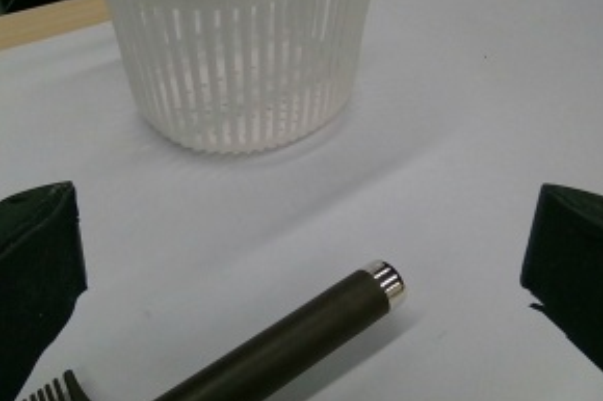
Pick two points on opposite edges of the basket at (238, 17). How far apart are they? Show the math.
True span ≈ 11.3 cm
Edge pixels: (121, 49), (358, 49)
Span in the image = 358 − 121 = 237 px
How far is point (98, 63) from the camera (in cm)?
28.3
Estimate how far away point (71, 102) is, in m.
0.254
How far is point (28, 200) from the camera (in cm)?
8.1
